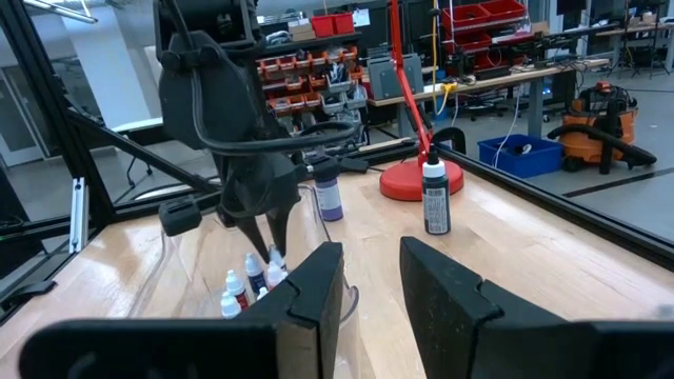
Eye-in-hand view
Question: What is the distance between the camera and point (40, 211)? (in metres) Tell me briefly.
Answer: Roughly 2.79 meters from the viewpoint.

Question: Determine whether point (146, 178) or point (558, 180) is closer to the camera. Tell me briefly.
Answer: Point (558, 180), by the look of it.

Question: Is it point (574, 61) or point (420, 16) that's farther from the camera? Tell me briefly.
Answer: Point (420, 16).

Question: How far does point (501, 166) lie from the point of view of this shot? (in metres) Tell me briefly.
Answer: I'd say 2.16 meters.

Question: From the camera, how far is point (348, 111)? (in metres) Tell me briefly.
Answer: I'd estimate 2.10 meters.

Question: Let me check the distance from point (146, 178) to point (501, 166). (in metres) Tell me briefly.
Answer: Best guess: 3.42 meters.

